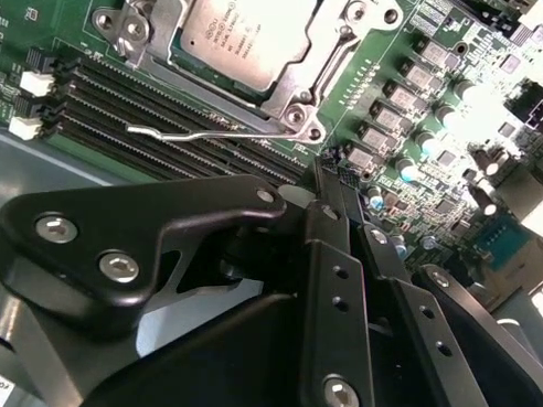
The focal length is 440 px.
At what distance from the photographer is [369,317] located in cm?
9.9

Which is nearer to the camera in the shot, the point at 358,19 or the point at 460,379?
the point at 460,379

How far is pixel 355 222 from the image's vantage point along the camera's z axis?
128 mm

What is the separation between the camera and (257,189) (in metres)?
0.114

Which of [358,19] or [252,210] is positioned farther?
[358,19]

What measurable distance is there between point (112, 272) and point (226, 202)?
0.037 meters

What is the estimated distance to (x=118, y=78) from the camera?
0.181 m

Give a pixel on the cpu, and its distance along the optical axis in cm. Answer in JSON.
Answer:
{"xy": [253, 22], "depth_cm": 16.2}

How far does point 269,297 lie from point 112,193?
3.8cm

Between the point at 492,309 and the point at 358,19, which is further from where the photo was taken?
the point at 492,309

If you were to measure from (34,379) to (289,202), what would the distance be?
0.072 metres

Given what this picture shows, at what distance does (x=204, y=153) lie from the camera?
0.646 feet

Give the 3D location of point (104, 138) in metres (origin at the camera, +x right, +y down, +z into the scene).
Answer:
(-0.073, -0.028, 0.195)

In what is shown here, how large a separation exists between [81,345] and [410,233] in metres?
0.180

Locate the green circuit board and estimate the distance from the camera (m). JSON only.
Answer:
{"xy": [9, 1], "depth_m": 0.169}

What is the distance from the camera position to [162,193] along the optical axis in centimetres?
9.5

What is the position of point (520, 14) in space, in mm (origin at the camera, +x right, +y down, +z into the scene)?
(88, -66, 148)

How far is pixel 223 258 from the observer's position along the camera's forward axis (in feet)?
0.351

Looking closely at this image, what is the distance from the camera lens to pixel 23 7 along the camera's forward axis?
170 mm
